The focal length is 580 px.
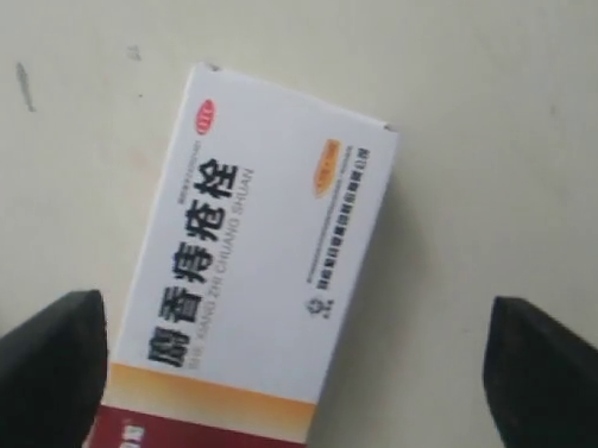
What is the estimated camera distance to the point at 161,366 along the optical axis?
15.8 centimetres

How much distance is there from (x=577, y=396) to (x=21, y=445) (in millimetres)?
80

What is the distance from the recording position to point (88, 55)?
0.544ft

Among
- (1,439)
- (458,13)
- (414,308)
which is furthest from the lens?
(414,308)

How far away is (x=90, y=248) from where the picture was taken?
179mm

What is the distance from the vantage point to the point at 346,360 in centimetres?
20.3

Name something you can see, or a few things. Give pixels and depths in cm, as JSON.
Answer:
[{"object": "medicine box", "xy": [259, 302], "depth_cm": 15.9}]

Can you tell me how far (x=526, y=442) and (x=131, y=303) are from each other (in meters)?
0.097

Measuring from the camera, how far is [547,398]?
97mm

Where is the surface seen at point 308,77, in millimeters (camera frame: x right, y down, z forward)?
(3, -45, 178)

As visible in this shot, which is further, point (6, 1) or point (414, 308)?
point (414, 308)

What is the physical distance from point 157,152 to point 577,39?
0.141 meters

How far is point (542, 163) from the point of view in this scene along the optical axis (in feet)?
0.651

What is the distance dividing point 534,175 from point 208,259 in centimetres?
11.6

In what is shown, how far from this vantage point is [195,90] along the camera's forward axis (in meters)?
0.144

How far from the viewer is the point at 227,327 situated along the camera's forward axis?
0.520 feet

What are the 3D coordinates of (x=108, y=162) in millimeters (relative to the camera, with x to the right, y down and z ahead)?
(-57, -18, 174)
